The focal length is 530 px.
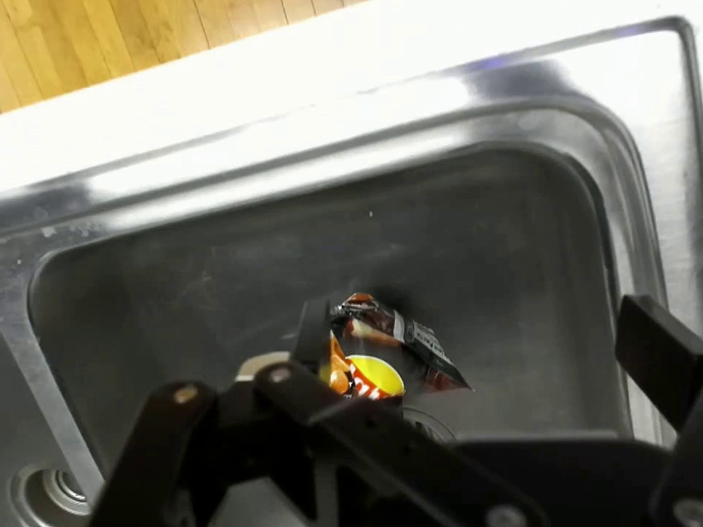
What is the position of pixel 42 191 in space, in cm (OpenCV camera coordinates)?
(-17.9, -4.2, 31.7)

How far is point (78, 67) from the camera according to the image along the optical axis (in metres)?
1.174

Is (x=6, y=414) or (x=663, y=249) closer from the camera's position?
(x=663, y=249)

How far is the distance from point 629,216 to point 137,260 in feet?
1.212

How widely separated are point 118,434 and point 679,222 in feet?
1.314

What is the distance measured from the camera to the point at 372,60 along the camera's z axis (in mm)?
263

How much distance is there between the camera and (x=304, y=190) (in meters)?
0.300

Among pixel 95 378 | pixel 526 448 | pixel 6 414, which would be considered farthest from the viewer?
pixel 6 414

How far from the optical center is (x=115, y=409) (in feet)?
1.363

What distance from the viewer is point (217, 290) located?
0.467 meters

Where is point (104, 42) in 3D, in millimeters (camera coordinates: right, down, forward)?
(-521, -468, 1146)

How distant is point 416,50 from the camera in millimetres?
258

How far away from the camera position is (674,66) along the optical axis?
0.782ft

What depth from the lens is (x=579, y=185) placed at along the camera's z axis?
0.273 meters

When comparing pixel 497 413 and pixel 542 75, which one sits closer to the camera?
pixel 542 75

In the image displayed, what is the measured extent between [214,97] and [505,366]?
31.6 cm

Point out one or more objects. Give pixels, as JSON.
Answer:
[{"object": "round metal drain", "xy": [433, 424]}]

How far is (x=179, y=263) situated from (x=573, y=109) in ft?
1.101
